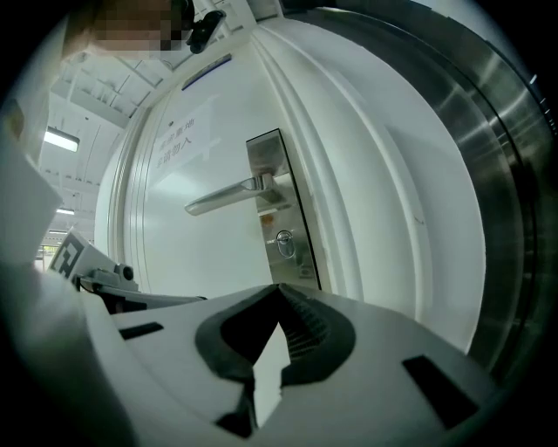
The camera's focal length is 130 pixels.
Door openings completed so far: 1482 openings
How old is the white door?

Can't tell from a photo.

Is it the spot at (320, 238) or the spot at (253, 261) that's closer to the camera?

The spot at (320, 238).

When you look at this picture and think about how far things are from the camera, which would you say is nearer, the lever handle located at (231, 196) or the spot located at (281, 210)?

The lever handle.

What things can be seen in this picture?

A white door with a metal lever handle and lock plate, a gripper, ceiling lights, a shiny metal surface on the right and part of a person at the top.

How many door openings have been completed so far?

1482 openings

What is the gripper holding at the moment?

Nothing, it's empty.

